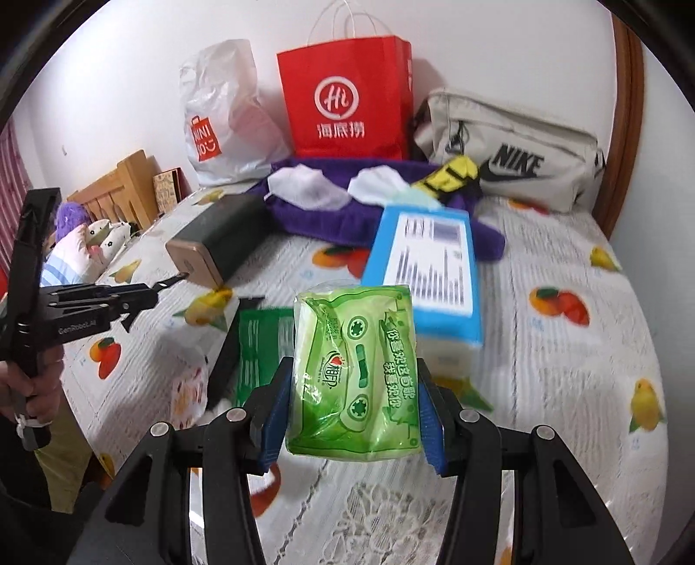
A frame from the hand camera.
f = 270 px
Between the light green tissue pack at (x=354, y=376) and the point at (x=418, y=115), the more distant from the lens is the point at (x=418, y=115).
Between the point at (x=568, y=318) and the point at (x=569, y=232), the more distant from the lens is the point at (x=569, y=232).
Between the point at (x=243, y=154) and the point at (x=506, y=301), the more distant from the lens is the point at (x=243, y=154).
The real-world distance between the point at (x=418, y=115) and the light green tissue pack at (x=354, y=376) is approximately 52.5 centimetres.
